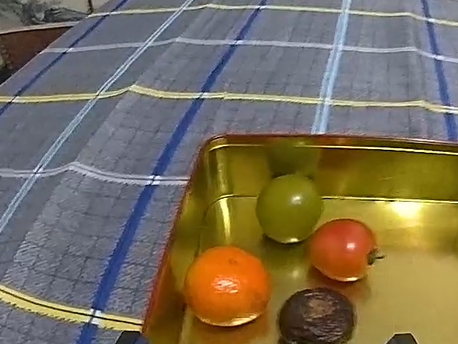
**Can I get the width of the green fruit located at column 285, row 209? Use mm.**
35 millimetres.

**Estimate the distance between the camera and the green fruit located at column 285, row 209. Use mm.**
239 millimetres.

